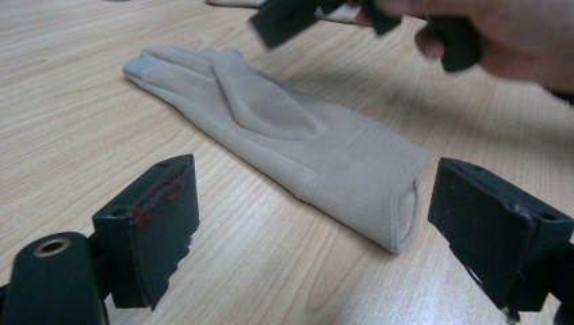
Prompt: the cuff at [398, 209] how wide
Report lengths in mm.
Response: 54 mm

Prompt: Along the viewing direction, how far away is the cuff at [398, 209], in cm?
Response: 15.3 cm

